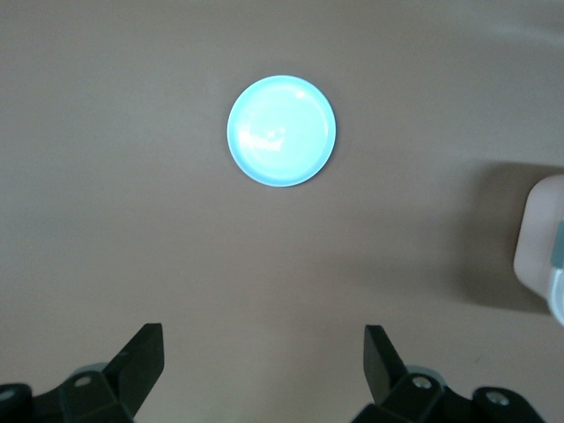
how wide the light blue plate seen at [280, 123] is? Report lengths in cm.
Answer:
Approximately 18.5cm.
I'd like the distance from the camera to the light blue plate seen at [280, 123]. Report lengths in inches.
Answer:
It's roughly 23.2in from the lens.
